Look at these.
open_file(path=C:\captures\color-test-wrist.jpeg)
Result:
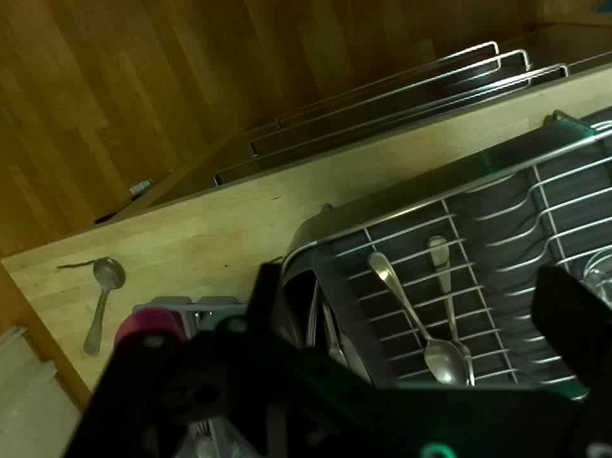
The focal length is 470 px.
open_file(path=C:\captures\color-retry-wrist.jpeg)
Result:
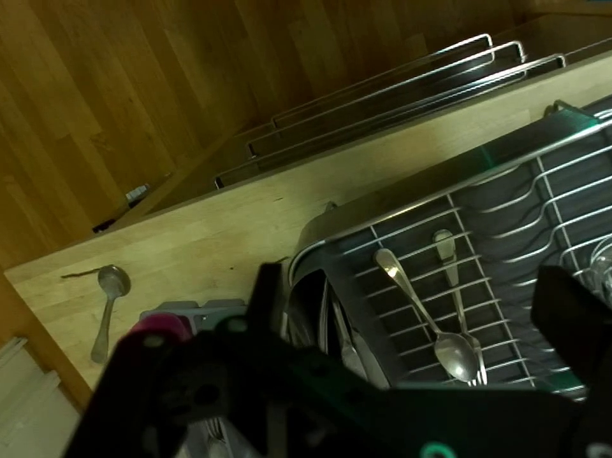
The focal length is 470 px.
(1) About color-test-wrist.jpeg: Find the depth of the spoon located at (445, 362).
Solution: roughly 52 cm
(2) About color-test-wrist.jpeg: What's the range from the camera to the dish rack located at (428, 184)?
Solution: roughly 45 cm
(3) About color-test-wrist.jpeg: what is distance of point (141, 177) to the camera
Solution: roughly 160 cm
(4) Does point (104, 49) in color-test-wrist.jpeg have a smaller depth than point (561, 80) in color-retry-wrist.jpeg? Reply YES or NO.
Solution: NO
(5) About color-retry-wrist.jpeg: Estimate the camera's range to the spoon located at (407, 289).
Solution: roughly 51 cm
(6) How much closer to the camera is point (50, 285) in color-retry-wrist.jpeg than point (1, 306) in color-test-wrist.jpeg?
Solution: 130 cm
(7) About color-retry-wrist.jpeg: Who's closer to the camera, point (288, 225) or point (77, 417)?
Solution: point (288, 225)
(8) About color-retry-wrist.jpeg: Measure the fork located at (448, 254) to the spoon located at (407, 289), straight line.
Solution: roughly 6 cm
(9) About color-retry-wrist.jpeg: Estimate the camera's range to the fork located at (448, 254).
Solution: roughly 50 cm
